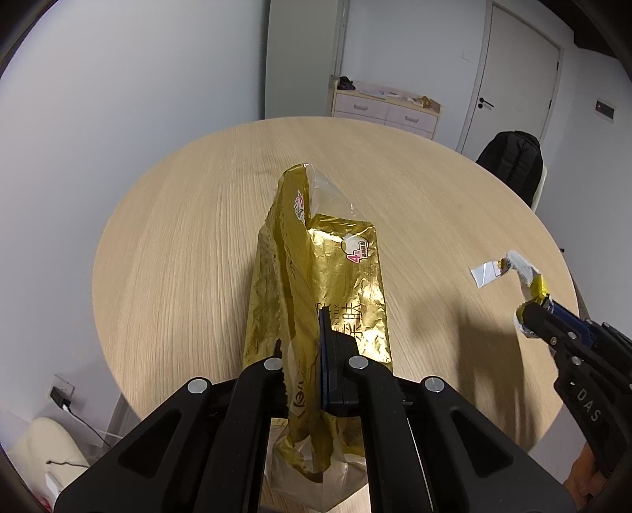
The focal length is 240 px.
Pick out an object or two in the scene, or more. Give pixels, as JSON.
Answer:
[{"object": "gold bag", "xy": [316, 276]}]

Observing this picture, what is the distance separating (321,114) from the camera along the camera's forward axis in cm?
122.1

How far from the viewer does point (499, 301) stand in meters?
0.20

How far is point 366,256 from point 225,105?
3.899 ft

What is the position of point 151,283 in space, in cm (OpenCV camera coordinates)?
(-15.2, 2.4, 19.0)

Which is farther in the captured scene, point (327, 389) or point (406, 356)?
point (406, 356)

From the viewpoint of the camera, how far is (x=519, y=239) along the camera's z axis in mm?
292

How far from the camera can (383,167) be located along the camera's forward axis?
0.40 m

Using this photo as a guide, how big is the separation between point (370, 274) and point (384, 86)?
6.734 ft

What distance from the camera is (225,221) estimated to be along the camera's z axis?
0.850ft

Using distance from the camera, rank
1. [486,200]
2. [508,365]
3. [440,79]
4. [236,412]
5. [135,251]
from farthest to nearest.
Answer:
[440,79] → [486,200] → [135,251] → [508,365] → [236,412]

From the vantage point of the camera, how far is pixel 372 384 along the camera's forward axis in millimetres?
67

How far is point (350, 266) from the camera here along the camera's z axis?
0.470 feet

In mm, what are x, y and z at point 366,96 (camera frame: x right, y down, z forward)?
(376, -1147, 1410)

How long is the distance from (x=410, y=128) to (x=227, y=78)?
1.28m

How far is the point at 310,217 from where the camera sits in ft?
0.48

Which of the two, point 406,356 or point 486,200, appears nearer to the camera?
point 406,356

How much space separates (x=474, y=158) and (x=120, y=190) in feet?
8.82
